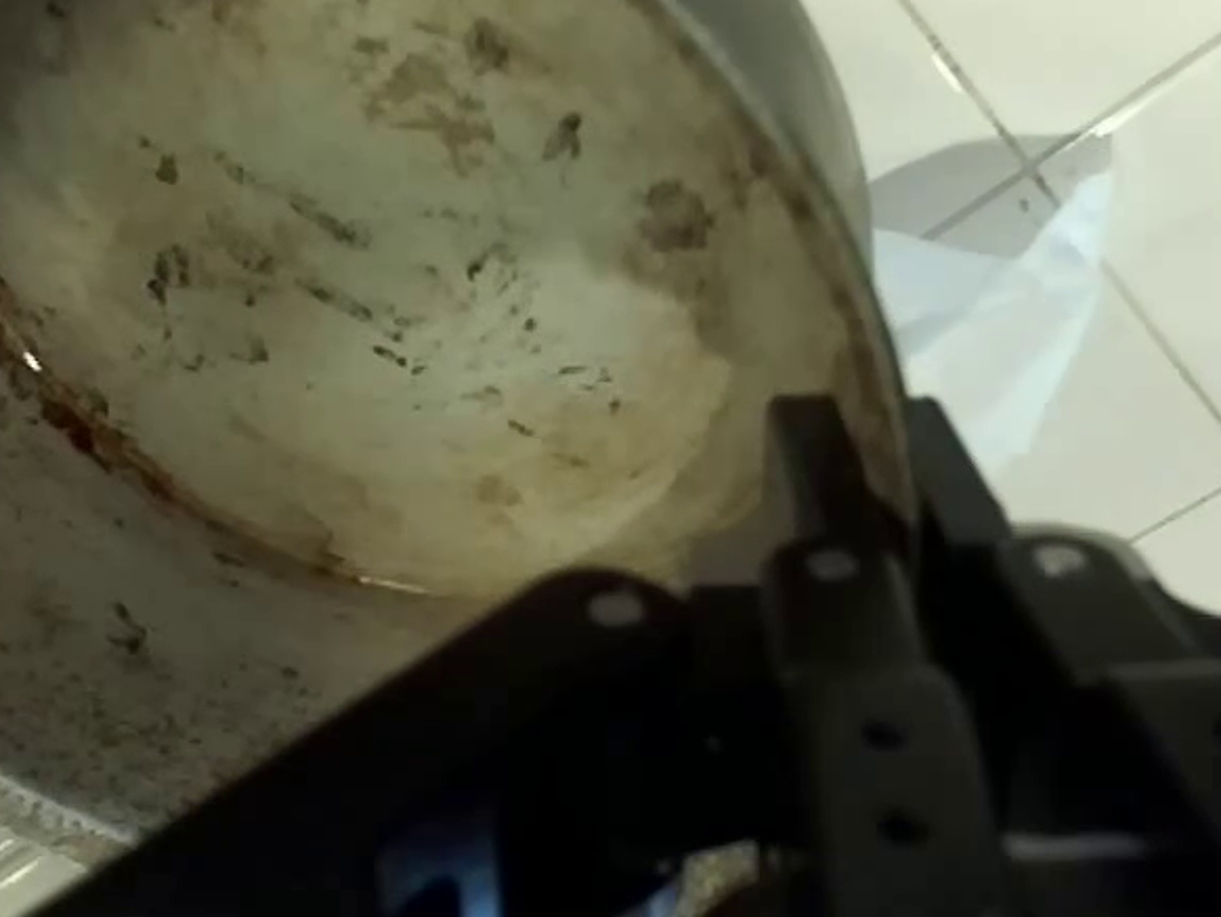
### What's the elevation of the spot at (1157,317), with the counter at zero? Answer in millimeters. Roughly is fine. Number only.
0

